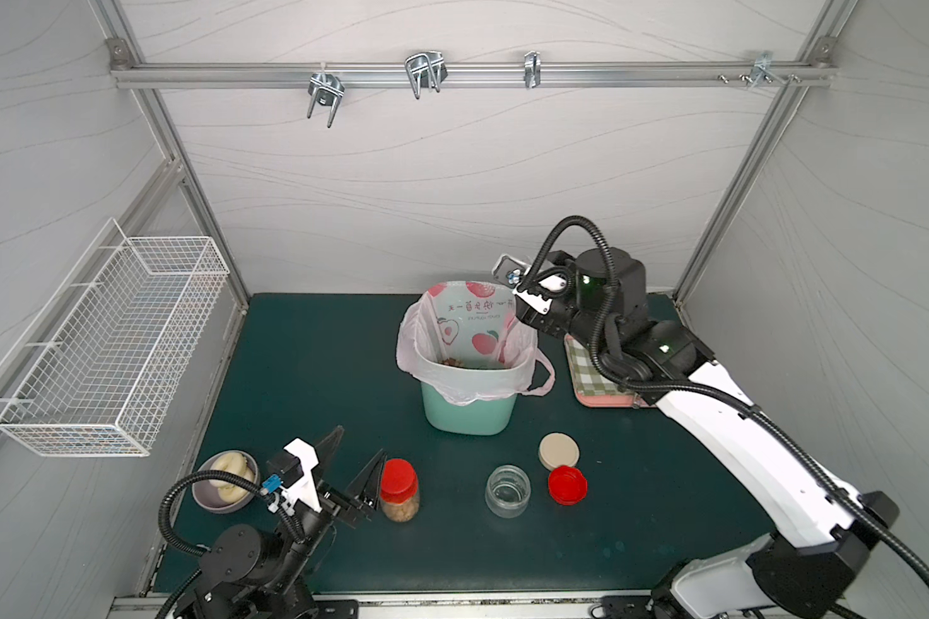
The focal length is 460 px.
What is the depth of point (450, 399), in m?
0.813
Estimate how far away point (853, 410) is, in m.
0.762
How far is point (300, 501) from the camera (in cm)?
56.9
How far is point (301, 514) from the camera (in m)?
0.574
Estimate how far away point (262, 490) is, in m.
0.511
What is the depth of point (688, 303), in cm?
127.1
